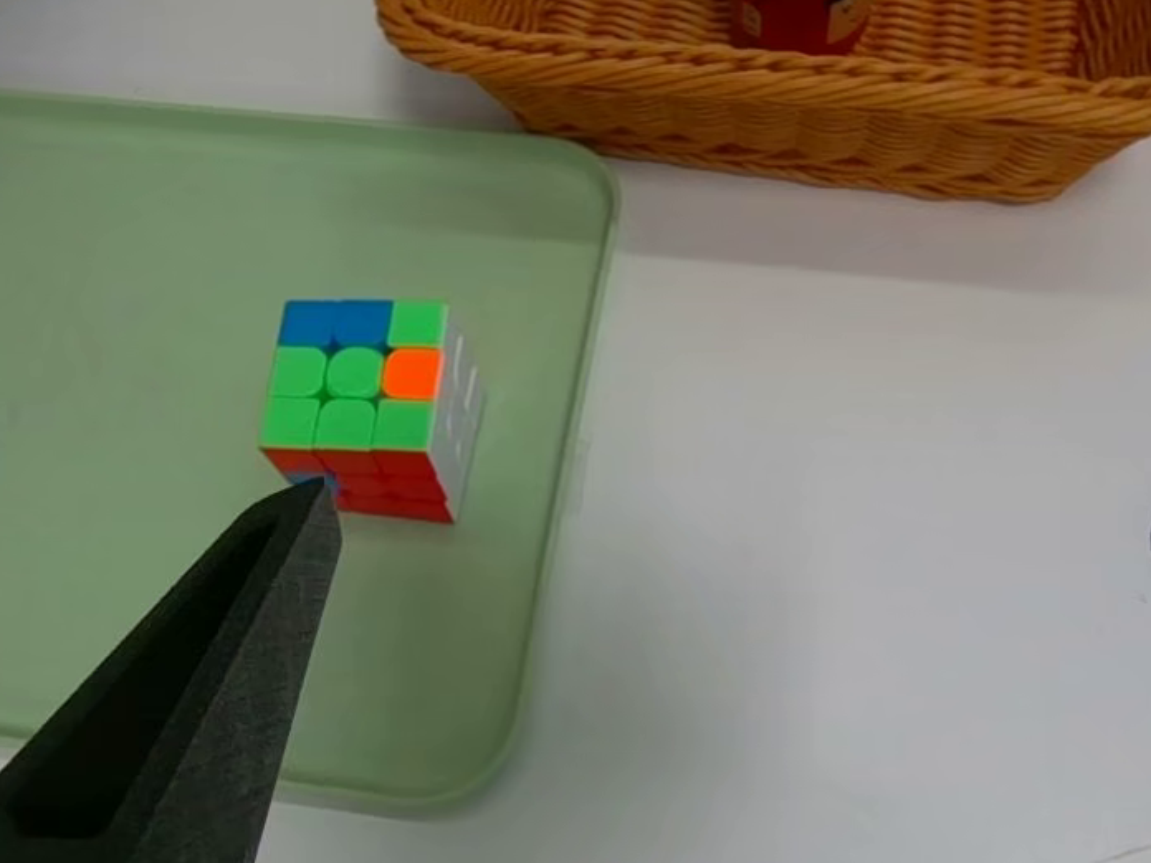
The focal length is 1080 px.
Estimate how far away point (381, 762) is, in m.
0.357
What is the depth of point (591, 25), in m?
0.465
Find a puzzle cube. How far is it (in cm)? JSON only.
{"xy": [372, 387], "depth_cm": 34.4}
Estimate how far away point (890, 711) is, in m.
0.358
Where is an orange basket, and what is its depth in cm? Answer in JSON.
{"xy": [976, 123], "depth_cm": 35.4}
